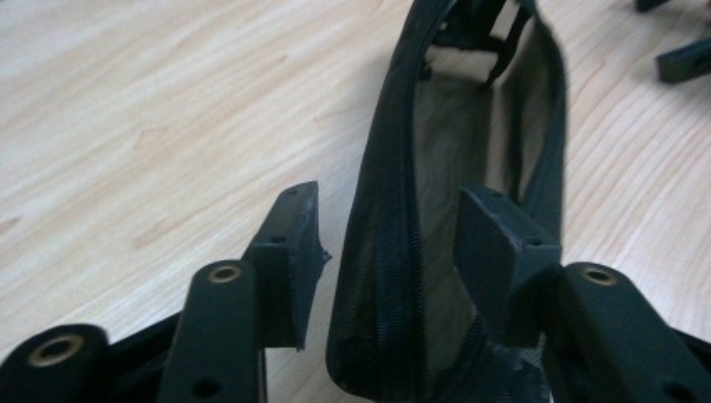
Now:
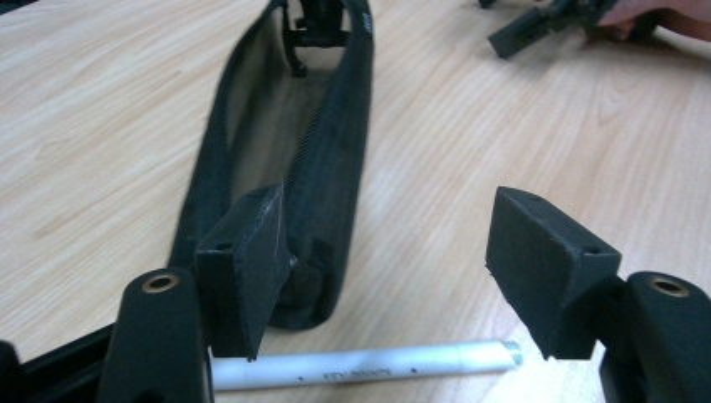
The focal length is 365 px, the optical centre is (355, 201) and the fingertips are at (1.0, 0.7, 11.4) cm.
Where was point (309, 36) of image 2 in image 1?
[449, 34]
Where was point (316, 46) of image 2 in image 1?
[455, 47]
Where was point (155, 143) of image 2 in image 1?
[261, 144]
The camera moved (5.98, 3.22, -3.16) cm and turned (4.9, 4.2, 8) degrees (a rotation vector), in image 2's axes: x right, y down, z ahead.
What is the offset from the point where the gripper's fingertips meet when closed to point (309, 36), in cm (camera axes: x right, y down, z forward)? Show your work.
Same point in image 1: (449, 34)
Lens distortion: small
Corrected for the turn = (449, 34) rotated by (-4.9, -4.2, -8) degrees = (398, 63)
Parallax in x = 398 - 309 = 89 px
Pixels from centre = 398 - 355 = 43 px
Depth = (focal length * move right - pixels from centre * move ahead) / parallax = (365 * 5.98 - 43 * (-3.16)) / 89 = (2182.7 - (-135.88)) / 89 = 2318.58 / 89 = 26.1 cm
Right of the camera = (x - centre x) * depth / focal length = (309 - 355) * 26.1 / 365 = -3.3 cm
Down from the camera = (y - centre y) * depth / focal length = (36 - 201) * 26.1 / 365 = -11.8 cm
From the fingertips = (right, down, depth) - fingertips = (-3.3, -11.8, 26.1) - (1.0, 0.7, 11.4) = (-4.3, -12.5, 14.7) cm
If I closed now, would that point be between the fingertips? no
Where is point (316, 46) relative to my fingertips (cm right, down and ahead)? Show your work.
Same point in image 1: (455, 47)
Lens distortion: small
Corrected for the turn = (455, 47) rotated by (-4.9, -4.2, -8) degrees = (405, 75)
Parallax in x = 405 - 316 = 89 px
Pixels from centre = 405 - 355 = 50 px
Depth = (focal length * move right - pixels from centre * move ahead) / parallax = (365 * 5.98 - 50 * (-3.16)) / 89 = (2182.7 - (-158)) / 89 = 2340.7 / 89 = 26.3 cm
Right of the camera: about -2.9 cm
Down from the camera: about -11.3 cm
From the fingertips = (right, down, depth) - fingertips = (-2.9, -11.3, 26.3) - (1.0, 0.7, 11.4) = (-3.9, -12.0, 14.9) cm
If I closed now, would that point be between the fingertips? no
